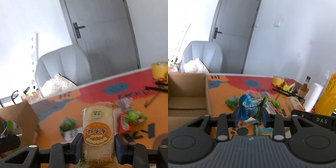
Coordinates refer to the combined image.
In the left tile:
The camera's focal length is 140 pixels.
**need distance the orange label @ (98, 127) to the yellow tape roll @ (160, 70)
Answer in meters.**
Roughly 0.439 meters.

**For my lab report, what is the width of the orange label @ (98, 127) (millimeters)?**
Roughly 26 millimeters.

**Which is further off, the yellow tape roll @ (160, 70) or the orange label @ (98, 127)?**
The yellow tape roll.

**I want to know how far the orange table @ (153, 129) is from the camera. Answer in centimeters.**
Roughly 30.3 centimeters.

